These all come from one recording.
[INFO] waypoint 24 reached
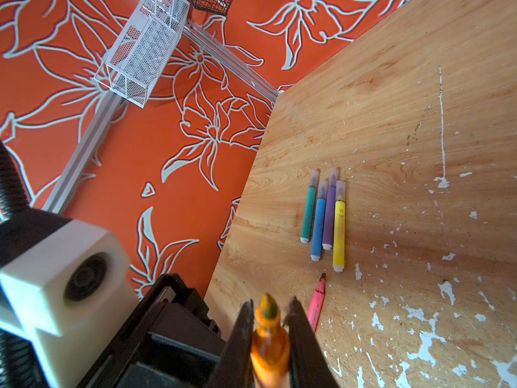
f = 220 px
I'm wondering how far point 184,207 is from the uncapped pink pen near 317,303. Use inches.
19.8 inches
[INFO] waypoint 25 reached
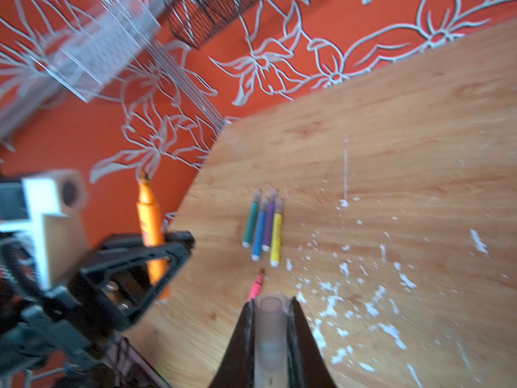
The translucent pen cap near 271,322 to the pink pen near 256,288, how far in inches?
12.8 inches
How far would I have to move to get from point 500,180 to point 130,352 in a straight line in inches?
28.3 inches
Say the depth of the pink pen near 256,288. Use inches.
15.1 inches
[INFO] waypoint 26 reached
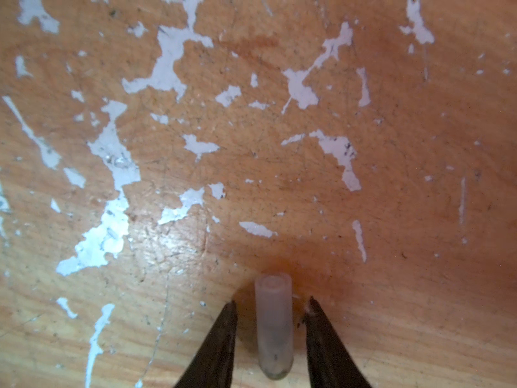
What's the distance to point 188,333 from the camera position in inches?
4.0 inches
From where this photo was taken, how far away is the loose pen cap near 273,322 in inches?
3.5 inches
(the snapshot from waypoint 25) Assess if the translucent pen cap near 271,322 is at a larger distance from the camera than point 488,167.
nope
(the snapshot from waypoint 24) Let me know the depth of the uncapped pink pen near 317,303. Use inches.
12.0 inches
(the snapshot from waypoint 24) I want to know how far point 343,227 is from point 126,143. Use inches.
23.7 inches
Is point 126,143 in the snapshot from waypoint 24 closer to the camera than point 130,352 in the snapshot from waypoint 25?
nope
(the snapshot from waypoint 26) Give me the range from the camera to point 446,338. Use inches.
4.1 inches
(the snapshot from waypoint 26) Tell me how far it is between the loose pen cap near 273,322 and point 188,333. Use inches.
1.6 inches
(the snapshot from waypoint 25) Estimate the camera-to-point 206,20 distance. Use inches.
22.8 inches
